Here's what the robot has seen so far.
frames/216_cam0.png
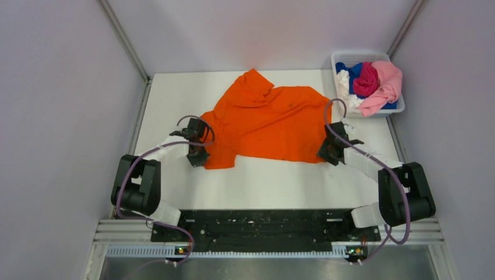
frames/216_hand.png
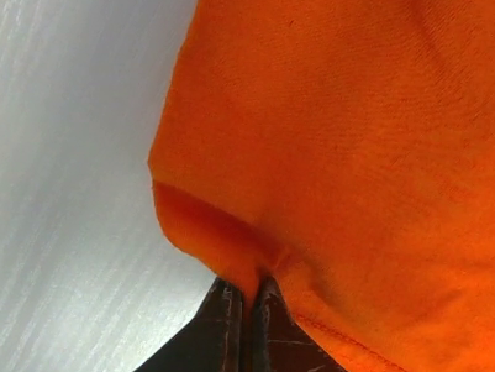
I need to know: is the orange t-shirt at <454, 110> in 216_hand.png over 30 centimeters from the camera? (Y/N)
N
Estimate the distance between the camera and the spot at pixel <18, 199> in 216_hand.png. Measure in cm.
13.4 centimeters
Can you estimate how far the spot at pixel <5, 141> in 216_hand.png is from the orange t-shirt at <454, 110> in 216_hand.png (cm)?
10.7 centimeters
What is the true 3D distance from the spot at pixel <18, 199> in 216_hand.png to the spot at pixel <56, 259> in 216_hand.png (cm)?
2.0 centimeters
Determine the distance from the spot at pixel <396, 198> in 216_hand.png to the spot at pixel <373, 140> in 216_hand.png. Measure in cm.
1.8 centimeters
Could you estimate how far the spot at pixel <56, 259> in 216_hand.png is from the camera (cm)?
14.3 centimeters
